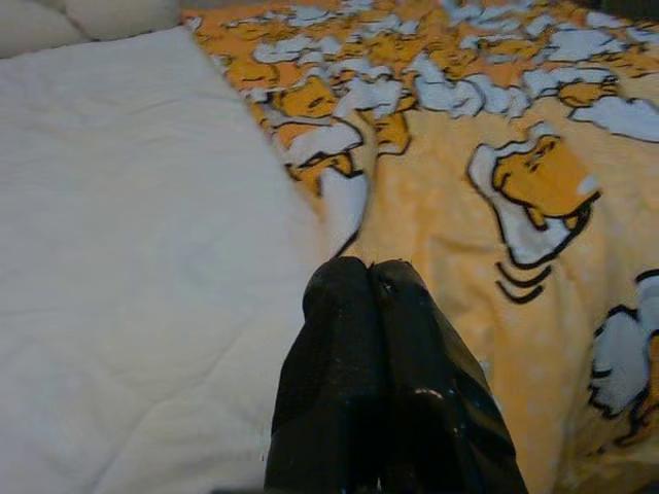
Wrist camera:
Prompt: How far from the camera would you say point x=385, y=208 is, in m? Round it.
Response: Close to 0.40 metres.

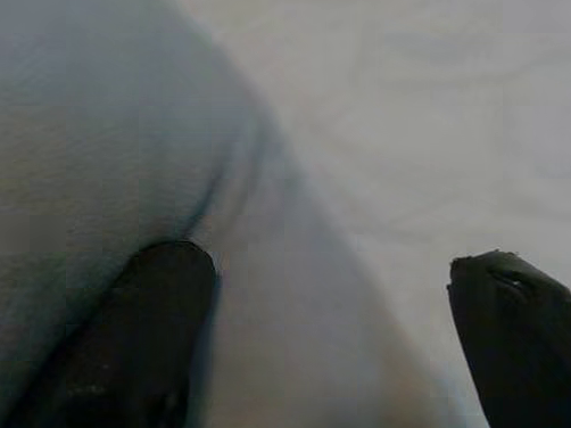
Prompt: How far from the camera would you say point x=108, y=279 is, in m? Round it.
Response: Close to 0.08 metres.

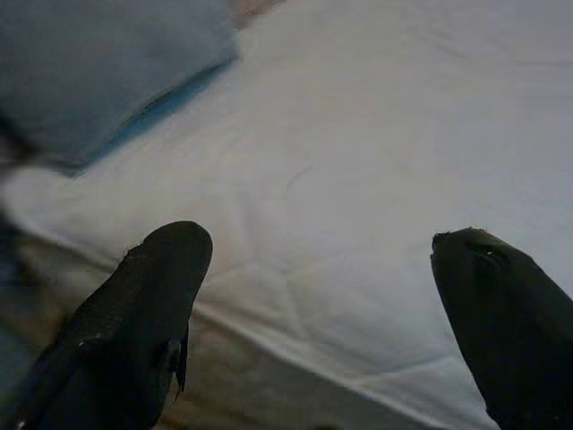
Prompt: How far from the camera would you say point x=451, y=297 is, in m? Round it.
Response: Close to 0.09 metres.

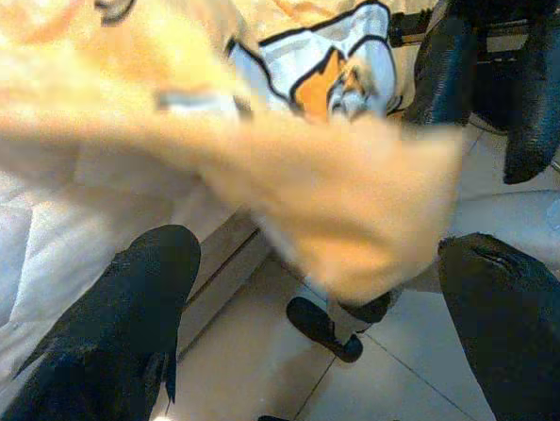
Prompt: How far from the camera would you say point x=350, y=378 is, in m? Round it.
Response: Close to 0.77 metres.

